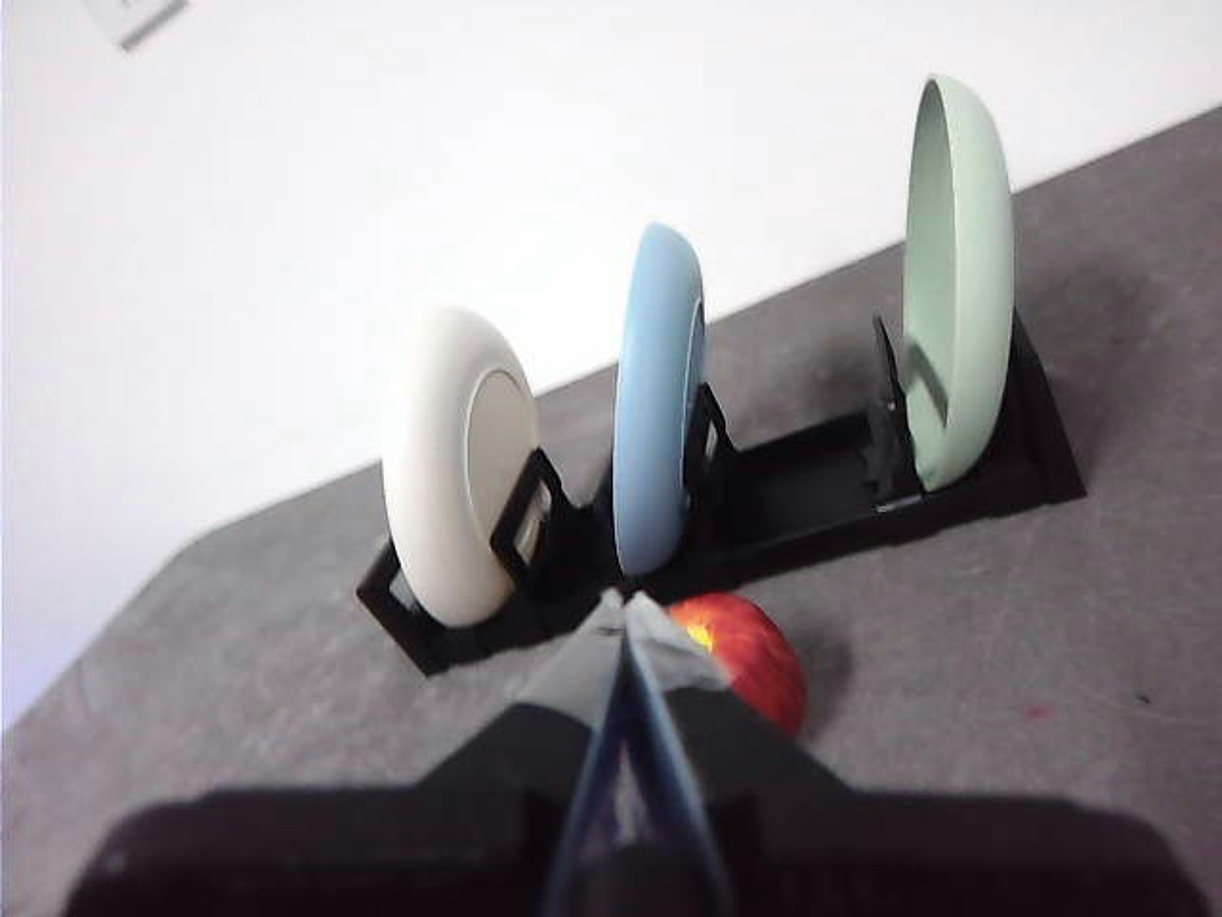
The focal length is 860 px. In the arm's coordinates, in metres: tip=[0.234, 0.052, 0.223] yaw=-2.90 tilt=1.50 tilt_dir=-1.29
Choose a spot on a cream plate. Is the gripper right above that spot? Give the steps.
Cream plate: at (455, 469)
Where the gripper would land: below the picture
Gap right in the picture ≈ -0.137 m
Gap up in the picture ≈ 0.302 m
Picture right, in the arm's axes = (cos(yaw), sin(yaw)) = (cos(-2.90), sin(-2.90)) = (-0.971, -0.239)
Picture up, in the arm's axes = (-sin(yaw), cos(yaw)) = (0.239, -0.971)
Move = gap right · picture right + gap up · picture up = -0.137 · (-0.971, -0.239) + 0.302 · (0.239, -0.971) = (0.205, -0.260) m
Target = tip + move = (0.234, 0.052) + (0.205, -0.260) = (0.439, -0.208) m
Length of the move = √(0.205² + (-0.260)²) = 0.331 m
Lined up (within 0.02 m)? 0.331 ≥ 0.02, so no
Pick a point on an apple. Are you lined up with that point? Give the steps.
Apple: at (749, 660)
Where the gripper would land: below the picture
Gap right in the picture ≈ -0.015 m
Gap up in the picture ≈ 0.163 m
Picture right, in the arm's axes = (cos(yaw), sin(yaw)) = (cos(-2.90), sin(-2.90)) = (-0.971, -0.239)
Picture up, in the arm's axes = (-sin(yaw), cos(yaw)) = (0.239, -0.971)
Move = gap right · picture right + gap up · picture up = -0.015 · (-0.971, -0.239) + 0.163 · (0.239, -0.971) = (0.054, -0.155) m
Target = tip + move = (0.234, 0.052) + (0.054, -0.155) = (0.288, -0.103) m
Length of the move = √(0.054² + (-0.155)²) = 0.164 m
Lined up (within 0.02 m)? 0.164 ≥ 0.02, so no
